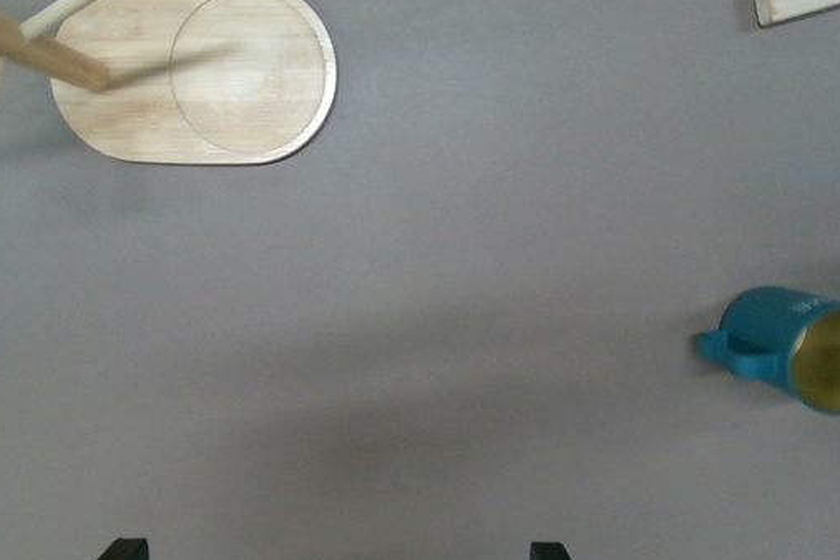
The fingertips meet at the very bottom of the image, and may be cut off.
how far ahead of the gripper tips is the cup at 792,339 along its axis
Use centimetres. Around 27.9 centimetres to go.
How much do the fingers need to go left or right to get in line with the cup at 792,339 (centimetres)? Roughly 29.3 centimetres right for the cup at 792,339.
